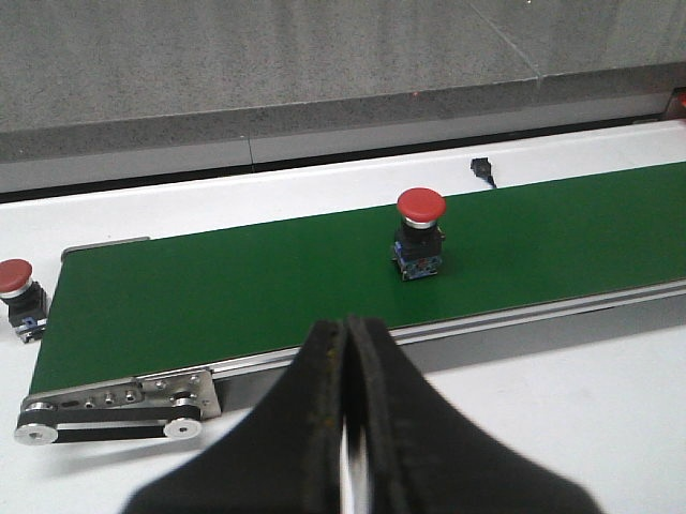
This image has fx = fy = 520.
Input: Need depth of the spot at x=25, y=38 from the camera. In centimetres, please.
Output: 77.5 cm
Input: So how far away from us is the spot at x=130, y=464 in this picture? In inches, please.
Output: 16.1 in
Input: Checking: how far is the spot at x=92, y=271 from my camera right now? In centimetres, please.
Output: 46.4 cm
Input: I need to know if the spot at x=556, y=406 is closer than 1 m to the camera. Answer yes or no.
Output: yes
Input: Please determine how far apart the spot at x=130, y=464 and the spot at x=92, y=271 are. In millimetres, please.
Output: 165 mm
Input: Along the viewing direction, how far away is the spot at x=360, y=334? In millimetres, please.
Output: 107 mm
